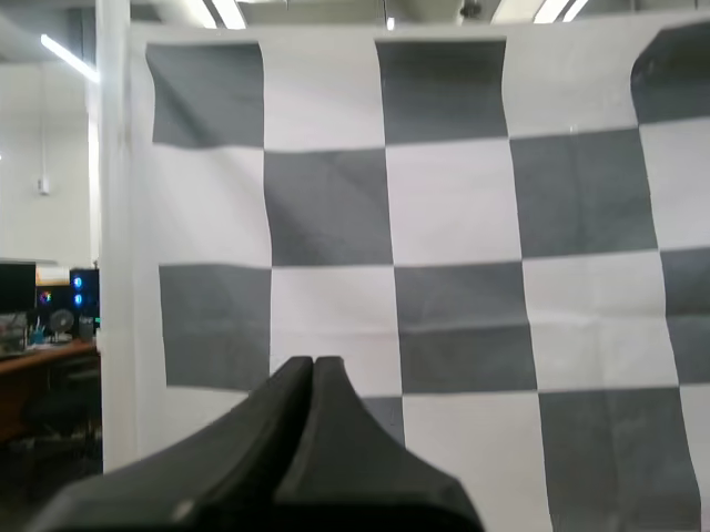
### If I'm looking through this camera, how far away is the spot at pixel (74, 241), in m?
Its depth is about 2.915 meters.

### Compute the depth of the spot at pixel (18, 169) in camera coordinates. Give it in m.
The depth is 2.948 meters.

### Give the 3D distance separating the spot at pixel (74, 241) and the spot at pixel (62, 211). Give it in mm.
Looks like 228 millimeters.

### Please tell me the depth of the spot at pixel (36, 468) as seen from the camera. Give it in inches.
I'd estimate 102.8 inches.

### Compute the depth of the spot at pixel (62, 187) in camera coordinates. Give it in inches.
Roughly 115.7 inches from the viewpoint.

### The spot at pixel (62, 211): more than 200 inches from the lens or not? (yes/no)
no

